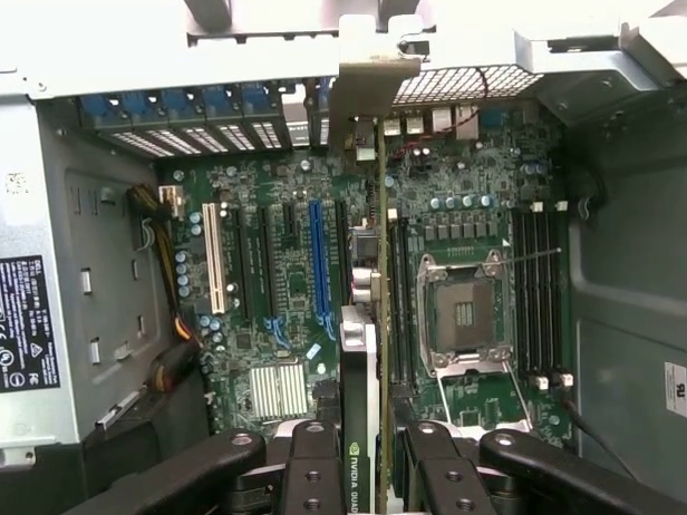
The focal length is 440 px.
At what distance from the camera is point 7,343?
0.20m

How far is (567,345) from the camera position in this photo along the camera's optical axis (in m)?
0.37

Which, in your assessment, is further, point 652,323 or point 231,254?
point 231,254

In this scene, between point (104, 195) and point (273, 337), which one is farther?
point (273, 337)

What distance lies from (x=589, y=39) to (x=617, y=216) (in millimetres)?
139

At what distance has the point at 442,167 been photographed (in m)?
0.35

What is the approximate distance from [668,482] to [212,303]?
331 millimetres

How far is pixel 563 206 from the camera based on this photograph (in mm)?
344

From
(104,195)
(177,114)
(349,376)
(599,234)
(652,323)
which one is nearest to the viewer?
(349,376)

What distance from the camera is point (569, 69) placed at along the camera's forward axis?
22.2 centimetres

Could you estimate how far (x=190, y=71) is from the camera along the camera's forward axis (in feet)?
0.65

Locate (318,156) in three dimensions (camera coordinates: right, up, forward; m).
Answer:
(-0.020, 0.080, 0.350)

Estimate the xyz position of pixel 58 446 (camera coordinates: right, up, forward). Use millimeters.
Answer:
(-138, -92, 208)

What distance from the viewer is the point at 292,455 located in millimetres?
94

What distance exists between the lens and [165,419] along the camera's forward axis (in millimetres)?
260

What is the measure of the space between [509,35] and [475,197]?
0.544 ft

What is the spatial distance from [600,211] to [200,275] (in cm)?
31.1

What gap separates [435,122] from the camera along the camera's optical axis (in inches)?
12.79

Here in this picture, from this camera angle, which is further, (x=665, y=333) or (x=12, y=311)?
(x=665, y=333)

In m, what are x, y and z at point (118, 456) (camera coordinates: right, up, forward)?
(-0.118, -0.104, 0.225)

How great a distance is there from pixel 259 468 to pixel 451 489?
0.04 m

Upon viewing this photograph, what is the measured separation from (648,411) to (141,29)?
1.548 ft

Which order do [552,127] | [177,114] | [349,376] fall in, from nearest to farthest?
[349,376] → [177,114] → [552,127]
